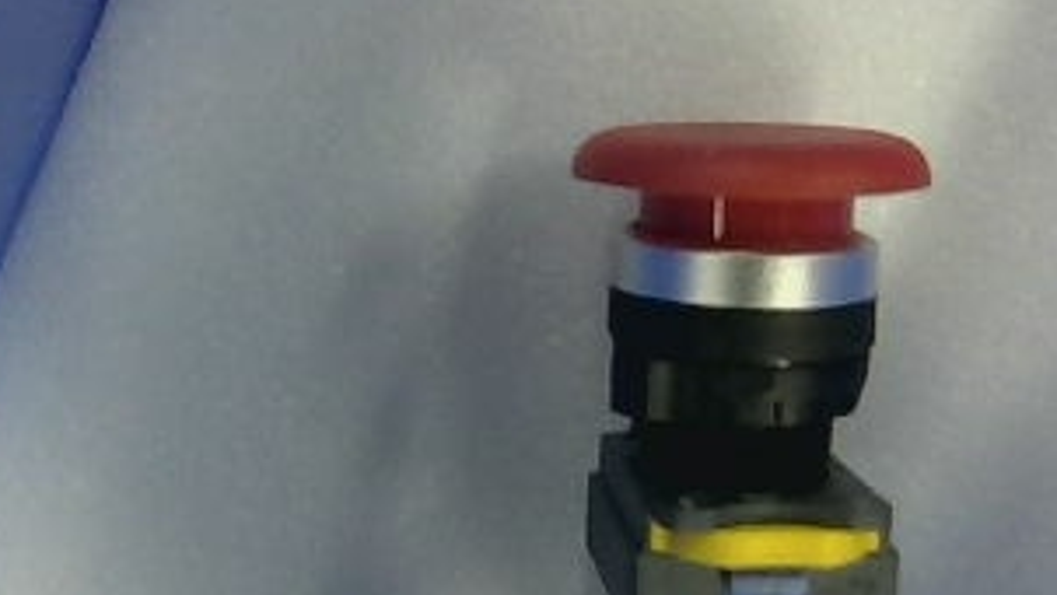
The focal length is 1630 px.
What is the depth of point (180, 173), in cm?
20.3
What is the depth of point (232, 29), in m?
0.201
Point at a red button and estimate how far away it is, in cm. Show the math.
Location: (768, 187)
Edge pixels: (624, 187), (922, 187)
Apparent size = 922 - 624 = 298 px
Actual size ≈ 3.3 cm
Distance from the camera = focal length × actual size / apparent size = 1630 × 3.3 / 298 = 18.1 cm
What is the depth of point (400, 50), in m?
0.202
